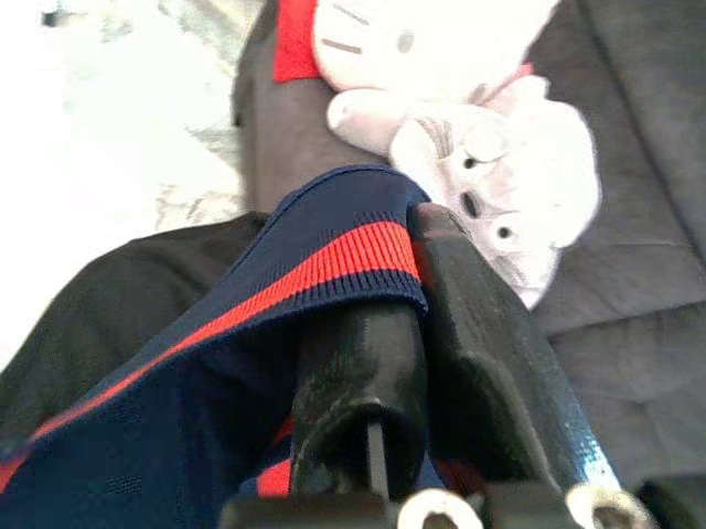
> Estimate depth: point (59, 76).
approx. 0.828 m
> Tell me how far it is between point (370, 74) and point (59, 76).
approx. 0.613 m
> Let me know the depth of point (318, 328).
approx. 0.062 m
